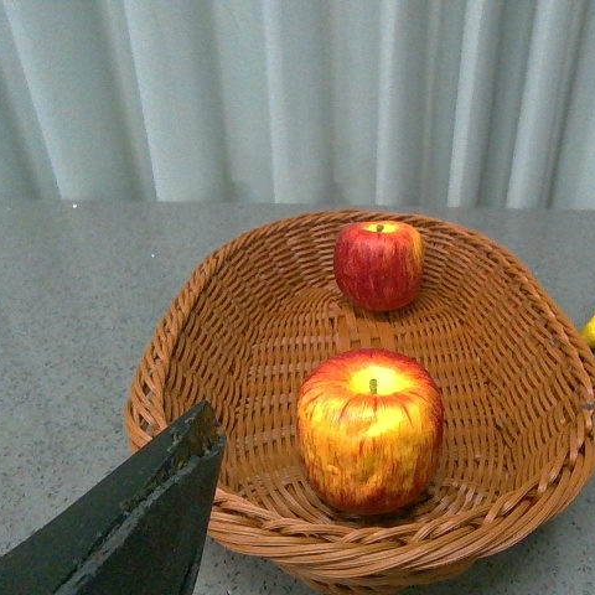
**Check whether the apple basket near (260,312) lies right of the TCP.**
nope

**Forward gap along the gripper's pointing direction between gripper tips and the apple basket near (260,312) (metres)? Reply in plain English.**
Measured along the approach axis, the fingertips are short of the apple basket near (260,312) by 0.259 m.

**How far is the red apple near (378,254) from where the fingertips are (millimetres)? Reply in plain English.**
The Euclidean distance from the gripper fingertips to the red apple near (378,254) is 262 mm.

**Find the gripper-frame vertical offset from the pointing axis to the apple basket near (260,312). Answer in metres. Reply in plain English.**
The up/down move of the end effector in its own frame that lines it up with the apple basket near (260,312) is 0.132 m down.

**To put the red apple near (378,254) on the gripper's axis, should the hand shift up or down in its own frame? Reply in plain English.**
In the gripper's frame, the vertical direction toward the red apple near (378,254) is down.

